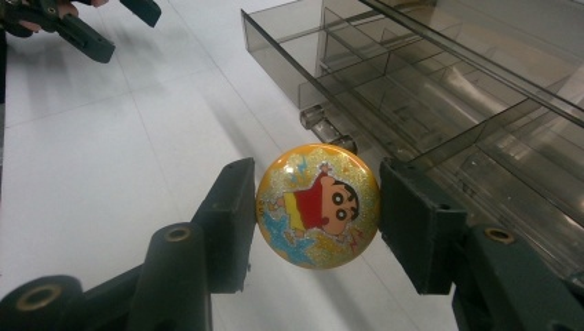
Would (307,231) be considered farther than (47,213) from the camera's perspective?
No

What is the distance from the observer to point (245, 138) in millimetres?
257

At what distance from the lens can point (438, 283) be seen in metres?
0.07

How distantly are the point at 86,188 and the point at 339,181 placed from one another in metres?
0.21

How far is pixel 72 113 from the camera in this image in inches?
10.77

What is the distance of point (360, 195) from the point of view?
0.284ft

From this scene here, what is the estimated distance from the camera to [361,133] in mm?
125

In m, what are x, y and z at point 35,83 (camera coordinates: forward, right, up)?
(0.300, -0.259, 0.082)

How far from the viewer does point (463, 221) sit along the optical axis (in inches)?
2.68

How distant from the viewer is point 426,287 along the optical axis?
0.235 feet

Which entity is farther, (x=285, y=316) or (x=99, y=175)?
(x=99, y=175)

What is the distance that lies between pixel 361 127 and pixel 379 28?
4.15 inches

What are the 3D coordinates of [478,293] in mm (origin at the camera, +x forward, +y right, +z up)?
(62, 39, -27)

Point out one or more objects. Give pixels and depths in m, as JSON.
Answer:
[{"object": "round yellow glittery badge", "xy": [317, 206], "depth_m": 0.085}]

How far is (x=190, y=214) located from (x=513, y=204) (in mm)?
220

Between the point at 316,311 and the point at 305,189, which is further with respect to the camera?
the point at 316,311

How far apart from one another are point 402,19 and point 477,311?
16.4 cm

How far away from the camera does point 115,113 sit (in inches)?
10.82
